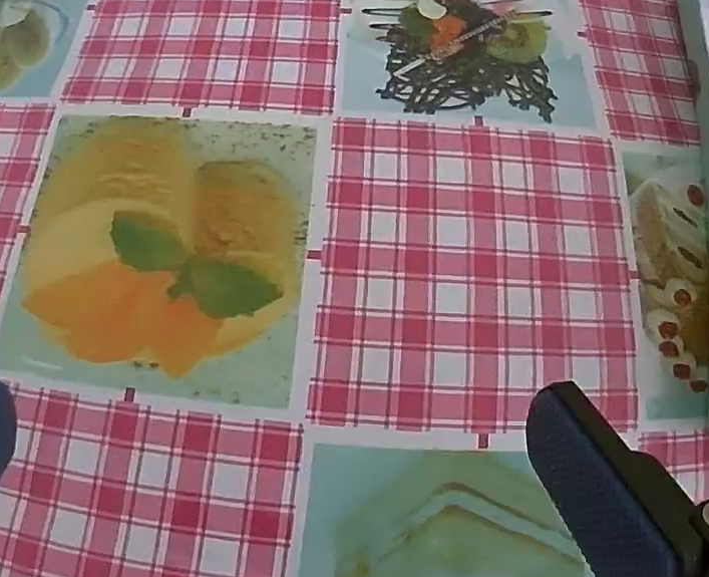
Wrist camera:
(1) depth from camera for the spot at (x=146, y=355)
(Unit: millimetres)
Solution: 214
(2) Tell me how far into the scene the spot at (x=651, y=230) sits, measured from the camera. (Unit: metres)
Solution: 0.243
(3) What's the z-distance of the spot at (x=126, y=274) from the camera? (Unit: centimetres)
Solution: 22.4
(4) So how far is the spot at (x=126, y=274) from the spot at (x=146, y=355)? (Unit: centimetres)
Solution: 3.4
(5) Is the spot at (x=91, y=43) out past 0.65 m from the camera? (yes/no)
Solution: No.
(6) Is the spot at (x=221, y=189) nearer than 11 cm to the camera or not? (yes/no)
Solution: No.
